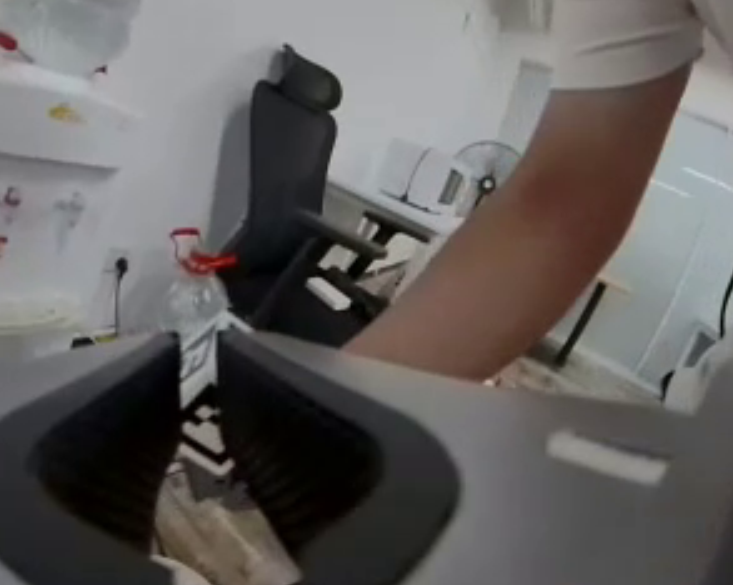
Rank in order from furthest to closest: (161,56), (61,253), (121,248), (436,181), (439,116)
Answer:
(439,116) → (436,181) → (121,248) → (161,56) → (61,253)

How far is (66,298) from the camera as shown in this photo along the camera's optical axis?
57.6cm

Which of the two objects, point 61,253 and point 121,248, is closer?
point 61,253

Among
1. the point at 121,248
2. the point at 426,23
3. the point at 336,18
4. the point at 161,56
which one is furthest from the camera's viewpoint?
the point at 426,23

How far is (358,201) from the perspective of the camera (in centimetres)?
157.7

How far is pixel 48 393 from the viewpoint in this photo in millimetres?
64

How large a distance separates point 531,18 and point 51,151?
4523 millimetres

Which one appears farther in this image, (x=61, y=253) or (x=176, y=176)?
(x=176, y=176)

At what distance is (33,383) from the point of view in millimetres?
65

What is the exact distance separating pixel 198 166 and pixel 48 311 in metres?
0.65

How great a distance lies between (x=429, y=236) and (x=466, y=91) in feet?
8.27

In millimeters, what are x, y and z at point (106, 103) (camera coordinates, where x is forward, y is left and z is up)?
(413, 370, 265)

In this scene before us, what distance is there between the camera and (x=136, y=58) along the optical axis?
63.5 centimetres

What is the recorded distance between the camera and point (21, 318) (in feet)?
1.59

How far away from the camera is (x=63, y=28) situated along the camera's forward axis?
33.0 cm

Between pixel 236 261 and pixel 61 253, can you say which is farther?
pixel 236 261

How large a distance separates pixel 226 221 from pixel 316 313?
1.484 feet

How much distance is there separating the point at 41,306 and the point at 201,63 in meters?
0.74

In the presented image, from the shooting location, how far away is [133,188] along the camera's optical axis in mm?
844

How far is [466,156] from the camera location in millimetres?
3784

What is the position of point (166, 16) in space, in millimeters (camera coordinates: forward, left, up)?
(636, 430, 642)

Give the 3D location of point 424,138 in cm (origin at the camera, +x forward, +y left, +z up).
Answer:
(268.4, -45.9, 105.0)

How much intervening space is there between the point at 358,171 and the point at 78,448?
2024mm
